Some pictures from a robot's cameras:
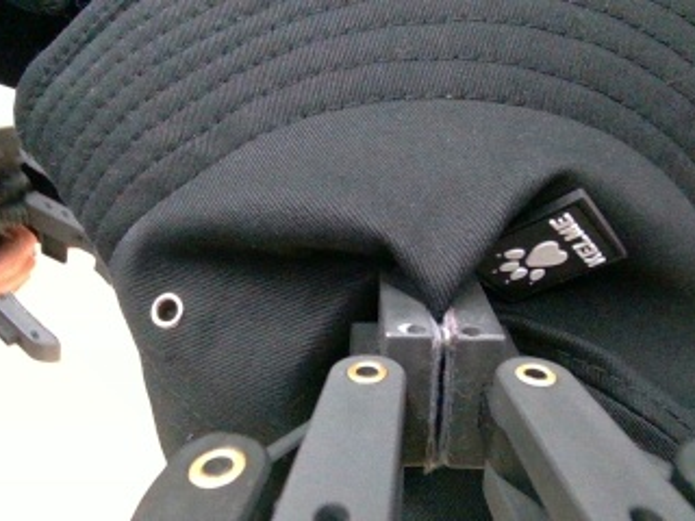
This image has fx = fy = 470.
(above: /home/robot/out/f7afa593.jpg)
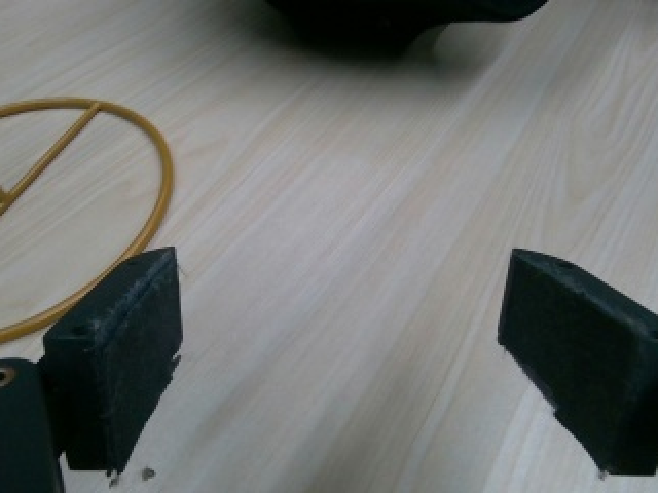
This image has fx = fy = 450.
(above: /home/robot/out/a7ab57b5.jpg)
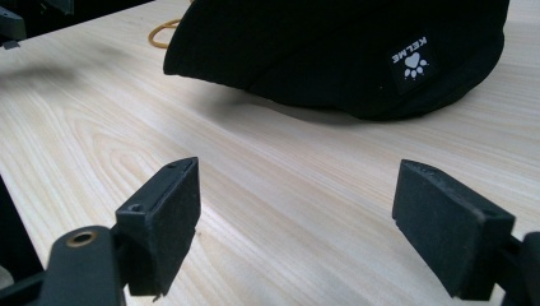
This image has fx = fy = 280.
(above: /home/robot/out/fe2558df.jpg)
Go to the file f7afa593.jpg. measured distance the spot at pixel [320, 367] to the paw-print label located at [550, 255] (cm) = 5.0
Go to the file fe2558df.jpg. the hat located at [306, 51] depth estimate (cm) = 19.7
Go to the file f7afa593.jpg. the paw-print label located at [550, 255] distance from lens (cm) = 9.1
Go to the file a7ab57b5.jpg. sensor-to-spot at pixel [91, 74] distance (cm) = 27.2
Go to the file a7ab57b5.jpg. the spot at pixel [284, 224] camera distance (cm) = 20.4
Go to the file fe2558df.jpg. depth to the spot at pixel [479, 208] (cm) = 6.6
